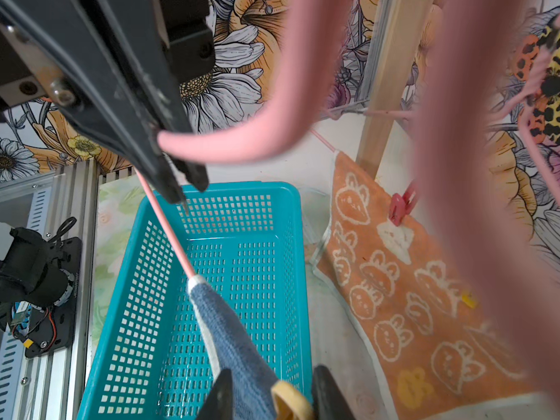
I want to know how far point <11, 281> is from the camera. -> 15.1in
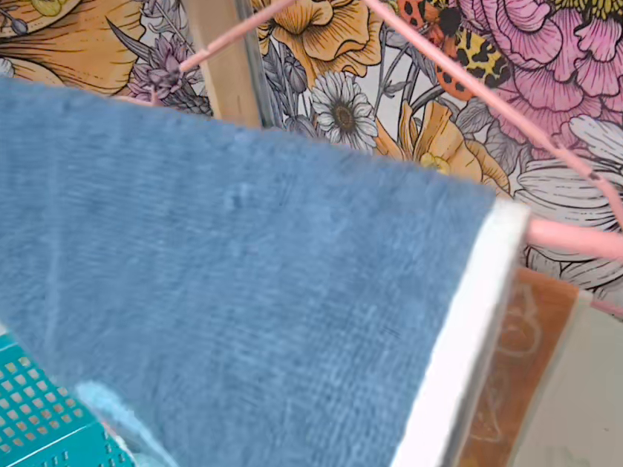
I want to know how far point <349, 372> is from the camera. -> 3.3in
